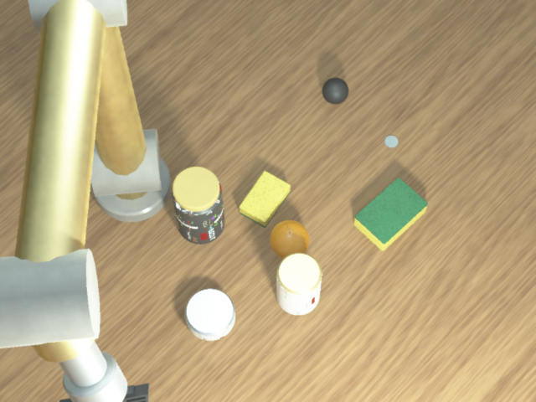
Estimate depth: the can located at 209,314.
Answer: 6.0 feet
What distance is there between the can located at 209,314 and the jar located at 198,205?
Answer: 0.6 feet
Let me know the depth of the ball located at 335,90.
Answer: 6.6 feet
